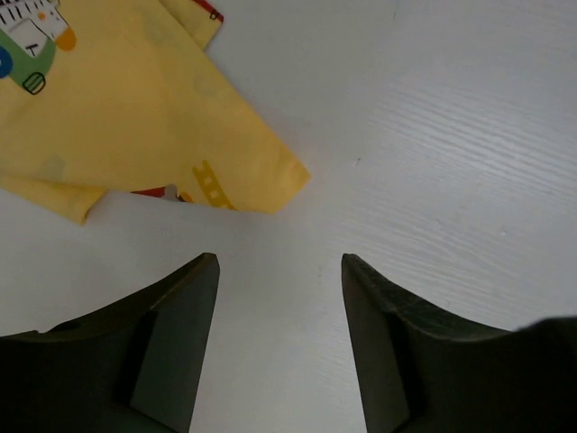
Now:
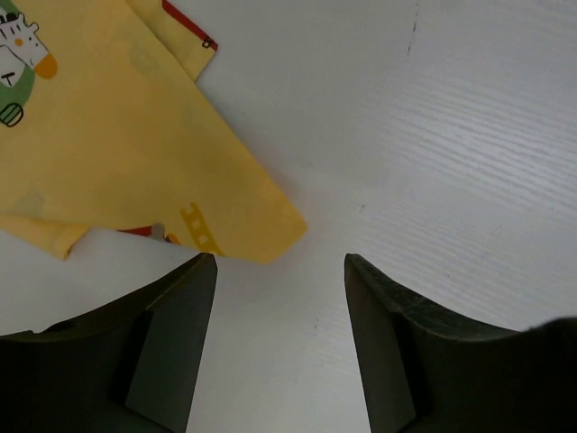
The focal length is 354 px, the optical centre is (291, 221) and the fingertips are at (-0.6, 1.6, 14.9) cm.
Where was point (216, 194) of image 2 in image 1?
[226, 152]
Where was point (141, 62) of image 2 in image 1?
[153, 34]
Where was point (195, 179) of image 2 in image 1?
[205, 140]
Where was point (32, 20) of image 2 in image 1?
out of view
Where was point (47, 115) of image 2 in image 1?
[67, 83]
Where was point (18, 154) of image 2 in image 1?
[41, 120]
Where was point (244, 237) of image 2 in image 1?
[252, 189]
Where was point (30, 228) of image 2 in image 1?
[49, 193]
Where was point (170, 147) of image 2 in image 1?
[182, 111]
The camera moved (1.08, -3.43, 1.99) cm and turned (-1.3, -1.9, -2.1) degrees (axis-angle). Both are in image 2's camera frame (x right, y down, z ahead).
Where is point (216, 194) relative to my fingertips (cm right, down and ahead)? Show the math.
Match in image 1: (226, 152)
Lens distortion: small
With the camera's turn undone = (226, 152) rotated by (1.3, 1.9, 2.1) degrees = (240, 142)
Shift in y = 142 - 194 = -52 px
Pixels from centre = 142 - 221 = -79 px
Depth = (focal length * move down - pixels from centre * move ahead) / shift = (354 * (-3.43) - (-79) * 1.99) / (-52) = (-1214.22 - (-157.21)) / (-52) = -1057.01 / (-52) = 20.3 cm
Right of the camera = (x - centre x) * depth / focal length = (216 - 291) * 20.3 / 354 = -4.3 cm
Down from the camera = (y - centre y) * depth / focal length = (194 - 221) * 20.3 / 354 = -1.5 cm
From the fingertips = (right, down, depth) - fingertips = (-4.3, -1.5, 20.3) - (-0.6, 1.6, 14.9) = (-3.7, -3.1, 5.4) cm
Would the fingertips close on that exact spot? no
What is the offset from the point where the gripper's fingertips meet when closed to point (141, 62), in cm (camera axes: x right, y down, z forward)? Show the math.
Match in image 1: (153, 34)
Lens distortion: small
With the camera's turn undone = (153, 34) rotated by (1.3, 1.9, 2.1) degrees = (172, 21)
Shift in y = 21 - 62 = -41 px
Pixels from centre = 21 - 221 = -200 px
Depth = (focal length * move down - pixels from centre * move ahead) / shift = (354 * (-3.43) - (-200) * 1.99) / (-41) = (-1214.22 - (-398)) / (-41) = -816.22 / (-41) = 19.9 cm
Right of the camera ≈ -8.5 cm
Down from the camera ≈ -9.0 cm
From the fingertips = (right, down, depth) - fingertips = (-8.5, -9.0, 19.9) - (-0.6, 1.6, 14.9) = (-7.9, -10.6, 5.0) cm
Would the fingertips close on that exact spot? no
